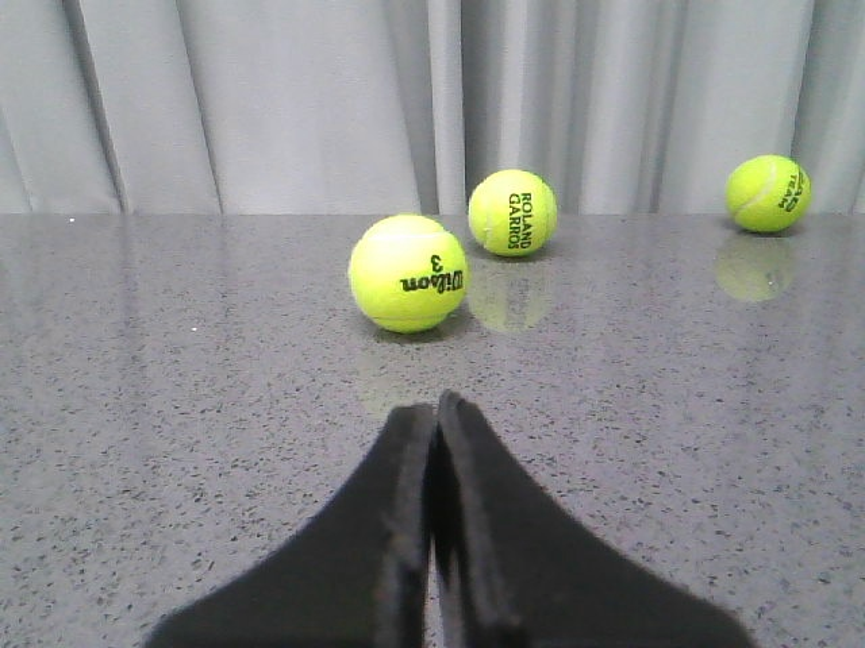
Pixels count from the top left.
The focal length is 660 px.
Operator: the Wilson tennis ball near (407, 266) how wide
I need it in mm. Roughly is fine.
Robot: Something like 65mm.
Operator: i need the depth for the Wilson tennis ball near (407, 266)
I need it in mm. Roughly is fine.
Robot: 354mm, roughly.
